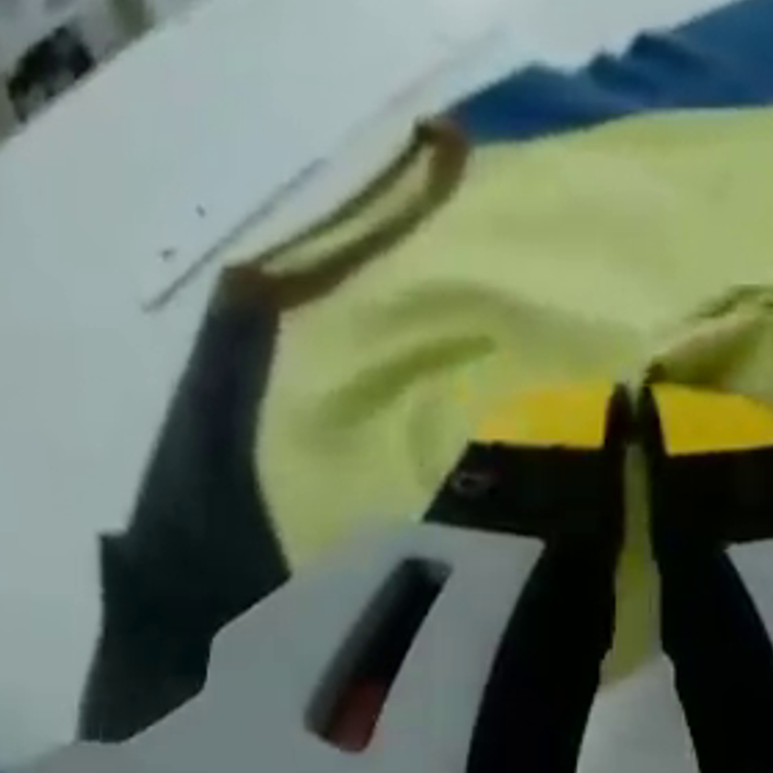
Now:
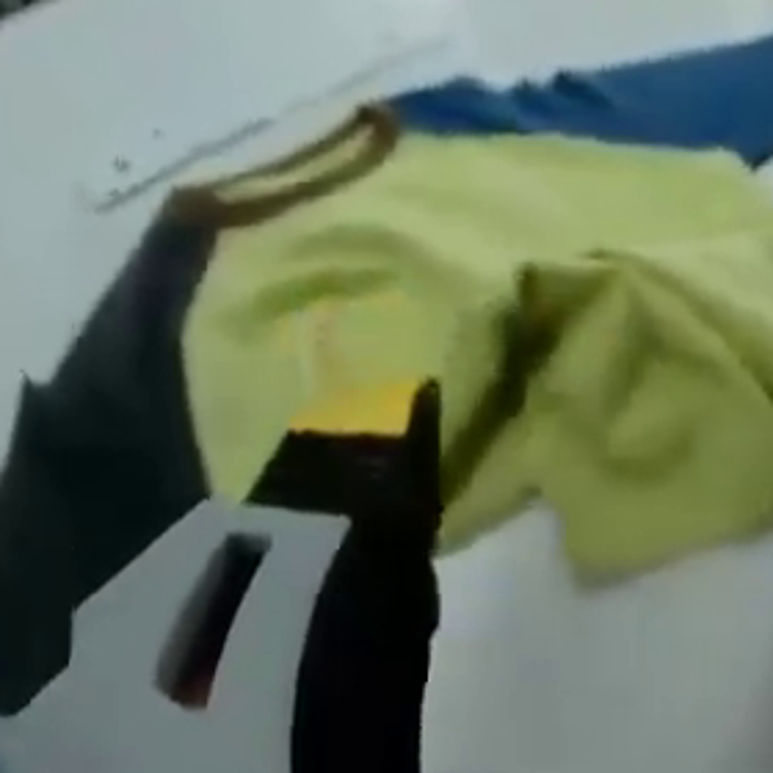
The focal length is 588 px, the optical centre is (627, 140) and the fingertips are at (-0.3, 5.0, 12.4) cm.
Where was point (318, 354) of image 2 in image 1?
[416, 457]
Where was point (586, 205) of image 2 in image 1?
[707, 193]
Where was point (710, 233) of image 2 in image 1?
out of view
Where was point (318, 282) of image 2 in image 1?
[401, 366]
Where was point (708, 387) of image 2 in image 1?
out of view
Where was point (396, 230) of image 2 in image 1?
[483, 280]
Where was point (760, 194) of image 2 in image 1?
out of view
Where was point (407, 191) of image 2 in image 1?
[489, 223]
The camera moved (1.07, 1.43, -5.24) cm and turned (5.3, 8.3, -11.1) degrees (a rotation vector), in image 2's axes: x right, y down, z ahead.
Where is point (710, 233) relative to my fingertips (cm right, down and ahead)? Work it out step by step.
In image 1: out of view, so can't triangulate
Depth ≈ 26.8 cm
Right of the camera = (x − centre x) × depth ÷ focal length = (710 − 627) × 26.8 ÷ 588 = 3.8 cm
Down from the camera = (y − centre y) × depth ÷ focal length = (233 − 140) × 26.8 ÷ 588 = 4.2 cm
Offset = (right, down, depth) − fingertips = (3.8, 4.2, 26.8) − (-0.3, 5.0, 12.4) = (4.1, -0.8, 14.4) cm
If I closed now, would that point be between the fingertips? no
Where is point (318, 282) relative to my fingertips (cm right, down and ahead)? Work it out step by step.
In image 1: (401, 366)
Lens distortion: large, but it mostly cancels out here
With the camera's turn undone = (401, 366) rotated by (-5.3, -8.3, 11.1) degrees = (234, 388)
Shift in y = 388 − 282 = 106 px
Pixels from centre = 388 − 140 = 248 px
Depth = (focal length × move down − pixels from centre × move ahead) ÷ shift = (588 × 1.43 − 248 × (-5.24)) ÷ 106 = (840.84 − (-1299.52)) ÷ 106 = 2140.36 ÷ 106 = 20.2 cm
Right of the camera ≈ -12.0 cm
Down from the camera ≈ 5.6 cm
Offset = (right, down, depth) − fingertips = (-12.0, 5.6, 20.2) − (-0.3, 5.0, 12.4) = (-11.7, 0.6, 7.8) cm
If I closed now, would that point be between the fingertips? no
